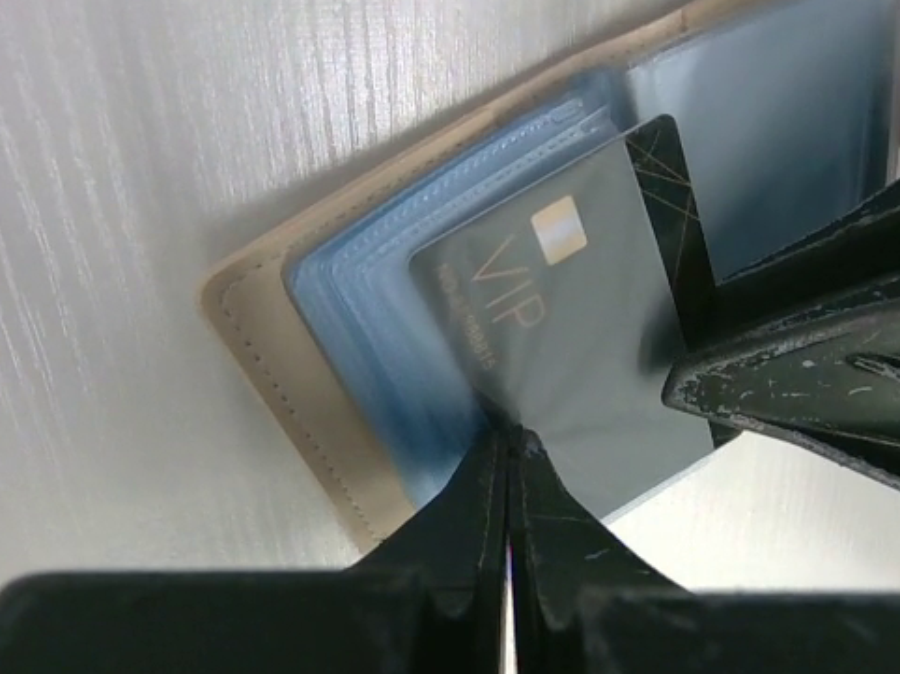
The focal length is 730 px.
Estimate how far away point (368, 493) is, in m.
0.140
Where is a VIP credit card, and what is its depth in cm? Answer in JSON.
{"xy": [546, 292], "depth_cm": 13.5}
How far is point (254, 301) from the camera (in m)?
0.118
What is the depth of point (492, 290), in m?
0.130
